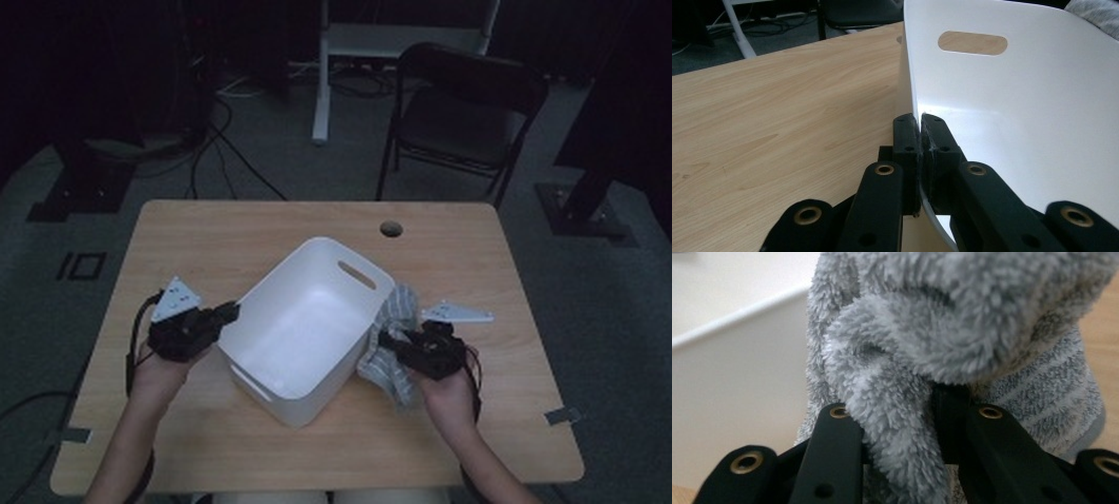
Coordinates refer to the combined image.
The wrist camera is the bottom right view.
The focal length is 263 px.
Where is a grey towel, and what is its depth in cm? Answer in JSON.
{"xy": [957, 307], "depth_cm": 6.7}
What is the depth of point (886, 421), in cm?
7.1
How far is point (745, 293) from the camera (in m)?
0.267
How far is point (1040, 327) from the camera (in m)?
0.070
